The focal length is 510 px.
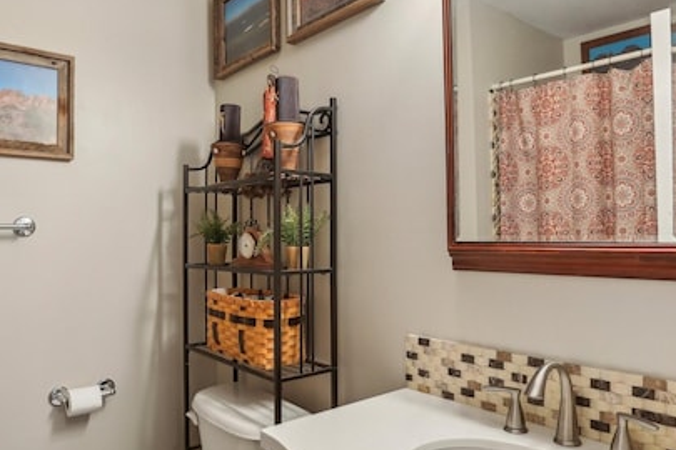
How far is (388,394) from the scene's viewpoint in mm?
1272

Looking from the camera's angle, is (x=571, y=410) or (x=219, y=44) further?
(x=219, y=44)

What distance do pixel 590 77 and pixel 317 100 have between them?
2.83 feet

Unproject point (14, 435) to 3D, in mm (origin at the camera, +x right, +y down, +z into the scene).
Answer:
(-1029, 673, 1622)

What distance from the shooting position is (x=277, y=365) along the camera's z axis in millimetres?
1372

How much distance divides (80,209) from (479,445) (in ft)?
4.91

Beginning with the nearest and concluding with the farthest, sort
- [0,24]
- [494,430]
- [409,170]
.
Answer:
1. [494,430]
2. [409,170]
3. [0,24]

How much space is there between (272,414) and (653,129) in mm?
1188

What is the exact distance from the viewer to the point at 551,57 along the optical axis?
103 centimetres

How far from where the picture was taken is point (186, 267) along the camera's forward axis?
187 cm

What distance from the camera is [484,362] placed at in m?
1.13

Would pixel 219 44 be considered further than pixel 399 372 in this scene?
Yes

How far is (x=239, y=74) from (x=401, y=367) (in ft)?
4.25

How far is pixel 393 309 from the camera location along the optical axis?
1369 mm

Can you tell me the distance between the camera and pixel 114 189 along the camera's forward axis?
186cm

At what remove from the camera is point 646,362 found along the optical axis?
892 millimetres

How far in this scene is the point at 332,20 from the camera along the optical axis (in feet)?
5.06

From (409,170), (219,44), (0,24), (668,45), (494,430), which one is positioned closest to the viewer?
(668,45)

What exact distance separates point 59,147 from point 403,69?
1.18 m

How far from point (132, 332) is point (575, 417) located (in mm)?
1515

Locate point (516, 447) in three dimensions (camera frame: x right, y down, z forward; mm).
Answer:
(336, 419, 942)

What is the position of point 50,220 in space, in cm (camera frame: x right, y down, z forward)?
(-96, -1, 172)

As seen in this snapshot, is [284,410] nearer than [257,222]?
Yes
